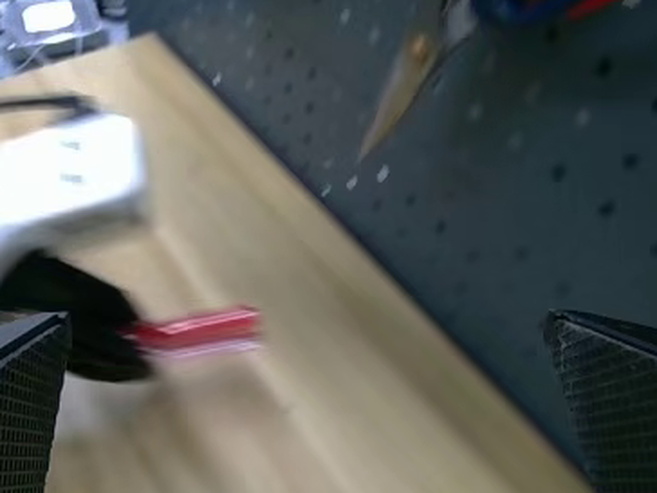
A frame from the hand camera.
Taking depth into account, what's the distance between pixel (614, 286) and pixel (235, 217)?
0.237m
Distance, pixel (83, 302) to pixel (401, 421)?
0.170m
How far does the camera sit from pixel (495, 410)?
0.374m
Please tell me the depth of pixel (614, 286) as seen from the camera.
0.292m
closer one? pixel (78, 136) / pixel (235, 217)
pixel (78, 136)
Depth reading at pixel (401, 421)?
0.365m
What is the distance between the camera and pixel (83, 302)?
0.296m
